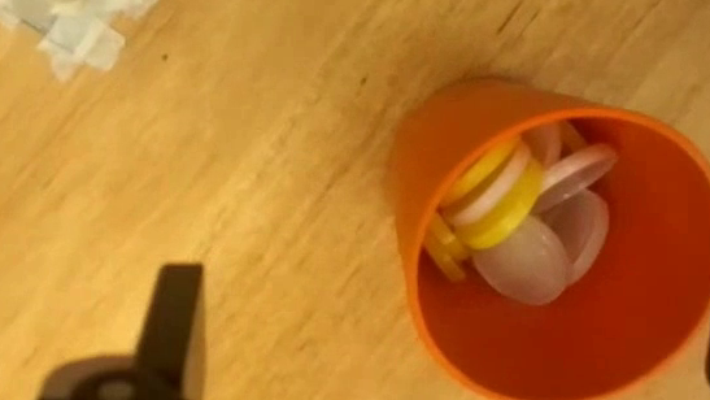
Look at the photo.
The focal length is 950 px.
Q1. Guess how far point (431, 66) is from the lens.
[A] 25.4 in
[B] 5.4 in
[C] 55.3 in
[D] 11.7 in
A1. [D] 11.7 in

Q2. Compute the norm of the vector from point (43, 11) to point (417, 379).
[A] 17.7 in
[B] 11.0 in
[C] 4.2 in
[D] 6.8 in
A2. [D] 6.8 in

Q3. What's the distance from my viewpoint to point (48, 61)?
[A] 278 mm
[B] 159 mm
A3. [A] 278 mm

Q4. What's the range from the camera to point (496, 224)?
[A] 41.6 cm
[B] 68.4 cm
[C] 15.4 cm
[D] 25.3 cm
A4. [D] 25.3 cm

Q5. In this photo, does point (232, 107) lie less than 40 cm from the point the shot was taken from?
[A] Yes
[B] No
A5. [A] Yes

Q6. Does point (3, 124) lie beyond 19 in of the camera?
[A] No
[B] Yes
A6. [A] No

